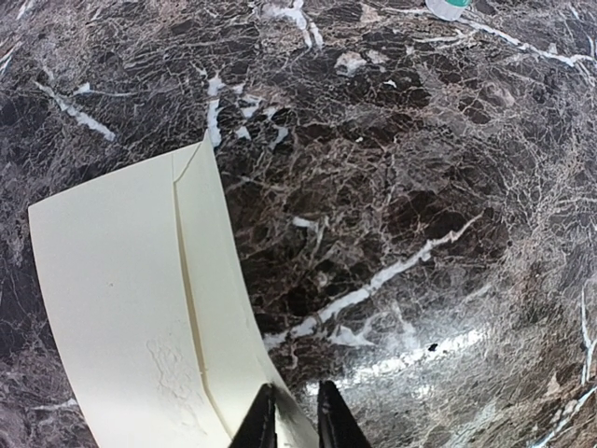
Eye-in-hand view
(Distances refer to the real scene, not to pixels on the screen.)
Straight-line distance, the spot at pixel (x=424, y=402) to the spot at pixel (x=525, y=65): 20 centimetres.
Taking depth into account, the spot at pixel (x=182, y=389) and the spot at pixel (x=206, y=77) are 15 centimetres apart.
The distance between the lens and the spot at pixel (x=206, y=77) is 14 centimetres.
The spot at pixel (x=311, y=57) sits 14 centimetres from the camera.
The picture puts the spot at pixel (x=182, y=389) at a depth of 13 centimetres.
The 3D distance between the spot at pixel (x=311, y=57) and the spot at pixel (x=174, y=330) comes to 14 centimetres.
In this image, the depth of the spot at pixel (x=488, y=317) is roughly 14 centimetres.
